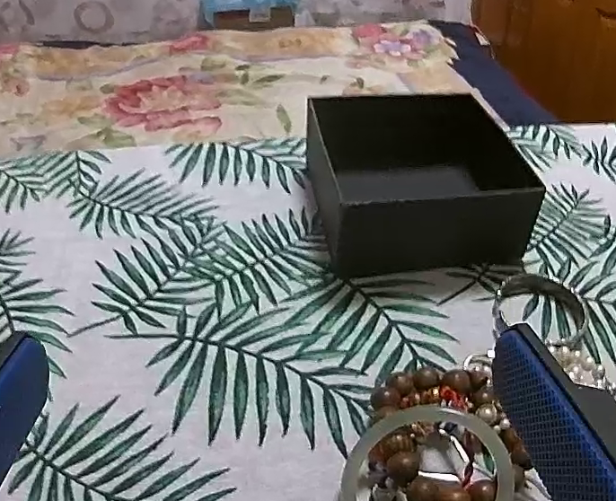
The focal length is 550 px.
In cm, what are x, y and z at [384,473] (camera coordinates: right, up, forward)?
(3.4, -9.7, 22.5)

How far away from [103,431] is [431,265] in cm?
21.0

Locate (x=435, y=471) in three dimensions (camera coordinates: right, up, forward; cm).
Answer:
(5.9, -10.2, 23.5)

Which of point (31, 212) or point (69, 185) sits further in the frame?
point (69, 185)

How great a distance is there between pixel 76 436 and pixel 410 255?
0.210m

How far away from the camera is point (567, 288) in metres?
0.315

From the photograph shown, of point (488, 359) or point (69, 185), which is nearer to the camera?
point (488, 359)

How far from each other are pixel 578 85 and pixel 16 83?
170.5cm

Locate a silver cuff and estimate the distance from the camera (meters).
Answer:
[540,300], 0.318 meters

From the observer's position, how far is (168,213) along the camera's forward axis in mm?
373

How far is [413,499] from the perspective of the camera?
0.206 meters

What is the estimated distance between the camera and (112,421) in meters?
0.248

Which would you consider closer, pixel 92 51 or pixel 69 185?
pixel 69 185

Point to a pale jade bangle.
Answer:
(427, 486)

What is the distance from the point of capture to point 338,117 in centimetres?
39.3

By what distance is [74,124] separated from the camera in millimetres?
1072

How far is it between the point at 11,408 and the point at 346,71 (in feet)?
4.287

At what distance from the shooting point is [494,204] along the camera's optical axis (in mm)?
307

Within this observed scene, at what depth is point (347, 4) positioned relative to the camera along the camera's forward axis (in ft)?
6.842
